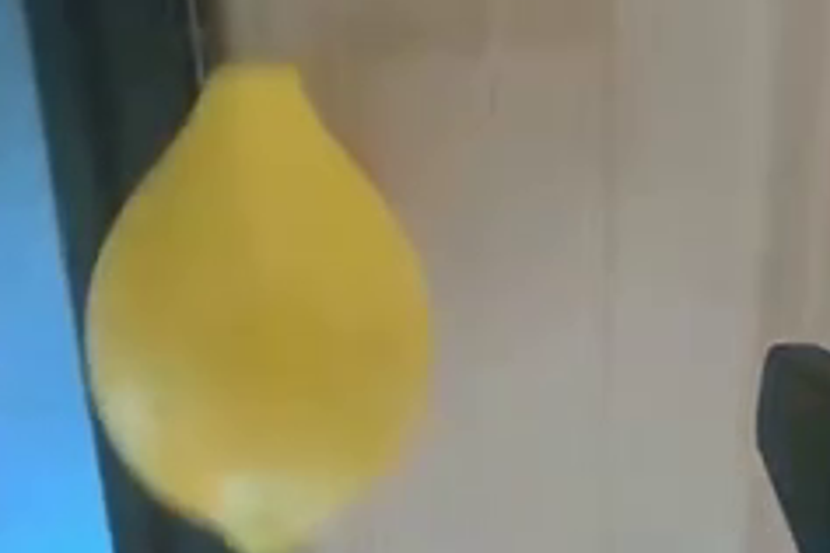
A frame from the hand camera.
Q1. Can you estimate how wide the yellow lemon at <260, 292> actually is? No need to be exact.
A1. About 4 centimeters.

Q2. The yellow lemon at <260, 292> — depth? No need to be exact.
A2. About 14 centimeters.

